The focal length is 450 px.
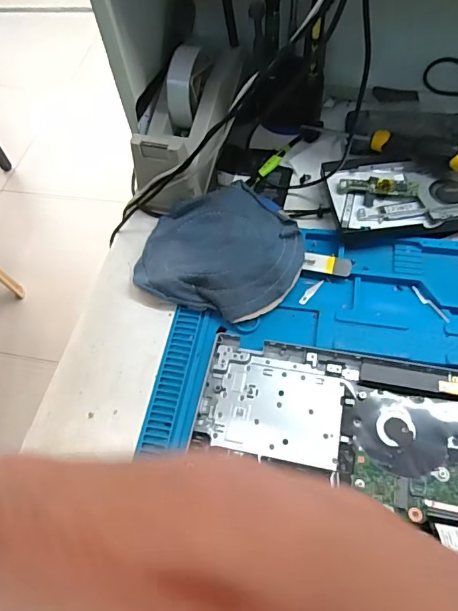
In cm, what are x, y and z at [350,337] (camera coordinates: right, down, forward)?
(10.9, 2.8, 40.6)

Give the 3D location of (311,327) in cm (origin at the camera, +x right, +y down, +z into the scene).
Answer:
(7.6, 2.0, 41.6)

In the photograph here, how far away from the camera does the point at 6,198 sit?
1603 millimetres

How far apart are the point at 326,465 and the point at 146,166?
1.077ft

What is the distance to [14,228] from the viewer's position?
1552 millimetres

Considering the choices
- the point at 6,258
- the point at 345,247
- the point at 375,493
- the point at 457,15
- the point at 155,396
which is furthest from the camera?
the point at 6,258

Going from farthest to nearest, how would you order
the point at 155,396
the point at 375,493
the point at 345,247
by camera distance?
1. the point at 345,247
2. the point at 155,396
3. the point at 375,493

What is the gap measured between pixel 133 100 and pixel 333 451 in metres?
0.390

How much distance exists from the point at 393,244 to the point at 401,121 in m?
0.191

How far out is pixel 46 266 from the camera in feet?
4.764

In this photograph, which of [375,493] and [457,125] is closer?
[375,493]

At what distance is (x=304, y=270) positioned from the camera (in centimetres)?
44.2

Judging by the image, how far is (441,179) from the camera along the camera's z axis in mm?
477

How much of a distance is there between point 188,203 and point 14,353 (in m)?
1.019

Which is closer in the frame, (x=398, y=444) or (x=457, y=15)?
(x=398, y=444)

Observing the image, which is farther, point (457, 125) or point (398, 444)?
point (457, 125)

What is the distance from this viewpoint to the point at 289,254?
44.4 cm

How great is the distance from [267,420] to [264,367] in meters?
0.047

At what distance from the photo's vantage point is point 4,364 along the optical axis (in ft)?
4.185

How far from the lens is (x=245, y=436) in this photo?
14.57 inches

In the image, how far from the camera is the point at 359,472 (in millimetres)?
345

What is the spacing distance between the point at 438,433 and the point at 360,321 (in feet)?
0.369

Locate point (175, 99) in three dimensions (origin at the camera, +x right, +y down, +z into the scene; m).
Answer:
(-0.056, -0.218, 0.478)
